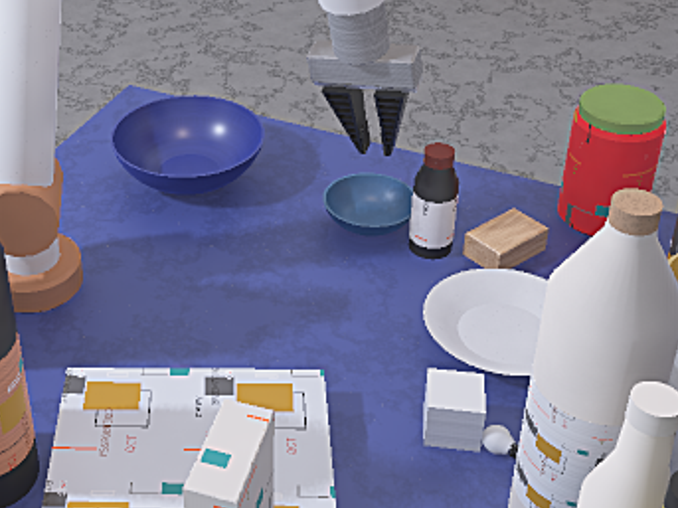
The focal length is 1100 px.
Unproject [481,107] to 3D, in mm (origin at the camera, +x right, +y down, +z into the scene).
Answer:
(353, -373, 2896)

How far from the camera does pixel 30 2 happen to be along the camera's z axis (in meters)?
0.914

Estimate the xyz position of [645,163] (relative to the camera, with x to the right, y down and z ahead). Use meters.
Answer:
(0.302, -0.094, 1.184)

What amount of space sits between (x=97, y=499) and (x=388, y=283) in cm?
40.6

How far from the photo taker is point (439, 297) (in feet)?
3.693

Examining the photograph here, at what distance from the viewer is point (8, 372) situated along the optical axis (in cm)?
84.0

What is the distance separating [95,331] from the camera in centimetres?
108.5

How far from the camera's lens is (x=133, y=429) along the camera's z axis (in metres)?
0.947

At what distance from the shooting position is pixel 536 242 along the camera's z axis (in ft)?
3.941

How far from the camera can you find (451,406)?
97.0 cm

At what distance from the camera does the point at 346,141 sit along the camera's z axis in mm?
1379

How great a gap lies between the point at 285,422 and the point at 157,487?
128mm

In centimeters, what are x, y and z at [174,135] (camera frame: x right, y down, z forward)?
(-20.0, -14.5, 134.6)

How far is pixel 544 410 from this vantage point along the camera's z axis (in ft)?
2.743
